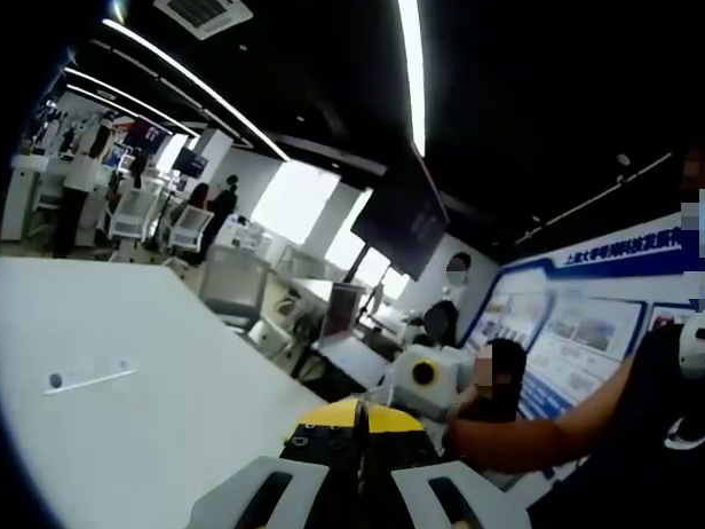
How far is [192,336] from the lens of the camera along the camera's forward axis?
2.063 ft

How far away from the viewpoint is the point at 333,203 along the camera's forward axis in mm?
5072

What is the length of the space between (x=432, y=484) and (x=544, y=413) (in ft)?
5.938

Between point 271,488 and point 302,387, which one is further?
point 302,387

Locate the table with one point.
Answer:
(132, 426)

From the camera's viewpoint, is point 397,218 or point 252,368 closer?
point 252,368

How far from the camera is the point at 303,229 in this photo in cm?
511.3

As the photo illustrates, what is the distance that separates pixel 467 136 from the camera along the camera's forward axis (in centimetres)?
213.3

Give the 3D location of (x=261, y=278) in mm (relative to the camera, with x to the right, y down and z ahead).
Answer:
(-585, 83, 1482)

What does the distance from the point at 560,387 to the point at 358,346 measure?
4.715 feet

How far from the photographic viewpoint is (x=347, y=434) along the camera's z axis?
0.235ft

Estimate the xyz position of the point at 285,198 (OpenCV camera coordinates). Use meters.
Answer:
(-1.535, -1.528, 5.294)

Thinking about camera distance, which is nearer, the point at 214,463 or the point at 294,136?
the point at 214,463

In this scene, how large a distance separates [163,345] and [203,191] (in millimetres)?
2728

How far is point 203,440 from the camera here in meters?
0.319

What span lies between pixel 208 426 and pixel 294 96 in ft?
12.579

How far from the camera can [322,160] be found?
4995mm

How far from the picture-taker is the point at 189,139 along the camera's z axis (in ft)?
18.737
